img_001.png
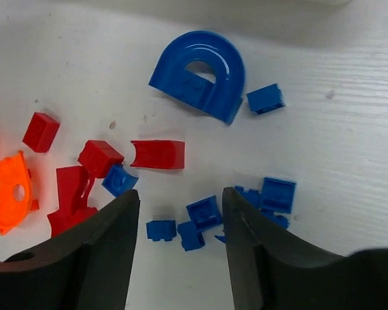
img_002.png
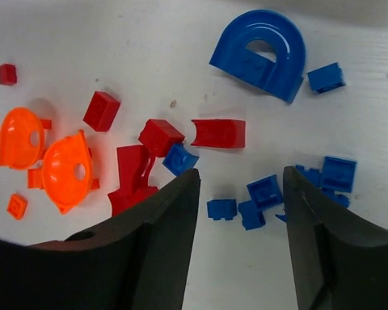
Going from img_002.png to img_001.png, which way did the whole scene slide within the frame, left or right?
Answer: left
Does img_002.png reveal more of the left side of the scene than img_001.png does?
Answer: yes
